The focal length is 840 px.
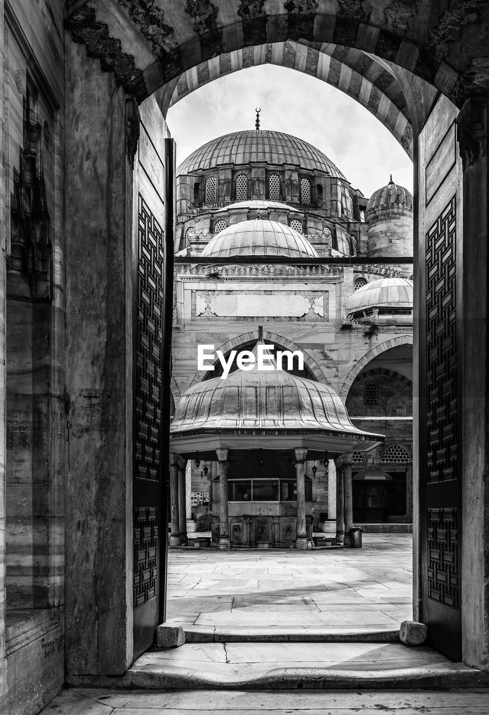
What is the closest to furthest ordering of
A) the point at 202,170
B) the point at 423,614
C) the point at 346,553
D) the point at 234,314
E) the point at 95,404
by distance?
1. the point at 95,404
2. the point at 423,614
3. the point at 346,553
4. the point at 234,314
5. the point at 202,170

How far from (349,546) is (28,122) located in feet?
48.0

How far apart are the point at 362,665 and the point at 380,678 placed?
1.07 ft

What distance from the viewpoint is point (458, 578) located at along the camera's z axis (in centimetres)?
420

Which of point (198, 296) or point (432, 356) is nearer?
point (432, 356)

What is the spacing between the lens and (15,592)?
143 inches

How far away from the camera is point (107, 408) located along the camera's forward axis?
3916 mm

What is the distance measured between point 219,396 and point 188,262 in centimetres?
1389

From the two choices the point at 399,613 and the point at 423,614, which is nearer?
the point at 423,614

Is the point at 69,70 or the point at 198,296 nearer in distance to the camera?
the point at 69,70

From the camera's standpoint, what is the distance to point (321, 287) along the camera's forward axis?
2970 centimetres

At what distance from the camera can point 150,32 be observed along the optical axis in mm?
4129

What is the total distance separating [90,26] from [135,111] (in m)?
0.44

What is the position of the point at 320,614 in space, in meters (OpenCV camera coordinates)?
(0.58, 1.95, 6.41)

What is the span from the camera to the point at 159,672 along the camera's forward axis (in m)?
3.85

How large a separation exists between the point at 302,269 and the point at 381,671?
1034 inches

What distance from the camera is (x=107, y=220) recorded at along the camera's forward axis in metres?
4.01

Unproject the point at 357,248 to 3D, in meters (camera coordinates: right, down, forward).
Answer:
(6.16, -5.96, 46.03)

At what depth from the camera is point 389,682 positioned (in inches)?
153

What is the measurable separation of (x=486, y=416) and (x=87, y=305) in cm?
193

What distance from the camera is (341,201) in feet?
152

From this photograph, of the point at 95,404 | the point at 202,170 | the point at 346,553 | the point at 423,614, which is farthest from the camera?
the point at 202,170

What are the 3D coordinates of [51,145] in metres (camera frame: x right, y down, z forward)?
(-0.89, -0.98, 3.89)
